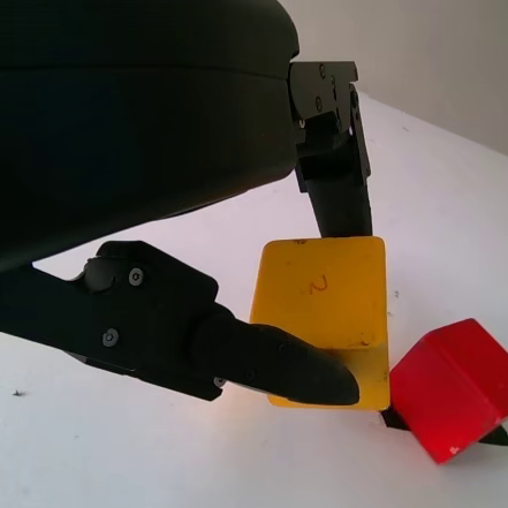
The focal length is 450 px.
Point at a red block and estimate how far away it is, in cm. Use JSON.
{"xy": [459, 385], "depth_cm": 20.7}
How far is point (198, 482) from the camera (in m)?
0.180
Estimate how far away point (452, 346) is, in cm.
21.6
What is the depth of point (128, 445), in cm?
18.1
